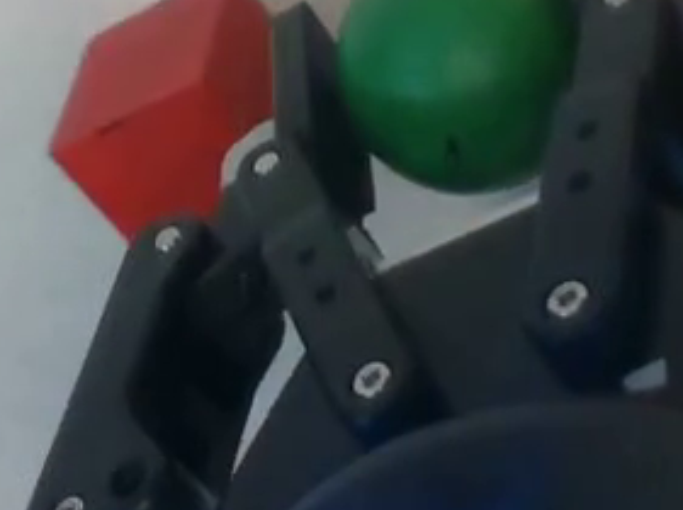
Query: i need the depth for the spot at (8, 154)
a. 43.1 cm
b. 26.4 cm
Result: a. 43.1 cm
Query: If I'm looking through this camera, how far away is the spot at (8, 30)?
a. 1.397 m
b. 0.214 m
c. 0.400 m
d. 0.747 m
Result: c. 0.400 m
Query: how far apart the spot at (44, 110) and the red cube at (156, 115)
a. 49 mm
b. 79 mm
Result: b. 79 mm
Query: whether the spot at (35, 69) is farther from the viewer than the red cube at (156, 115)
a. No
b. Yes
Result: b. Yes
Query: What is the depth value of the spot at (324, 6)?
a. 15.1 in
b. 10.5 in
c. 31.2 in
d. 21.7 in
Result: a. 15.1 in
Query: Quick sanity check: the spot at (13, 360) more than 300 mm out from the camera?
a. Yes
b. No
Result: a. Yes
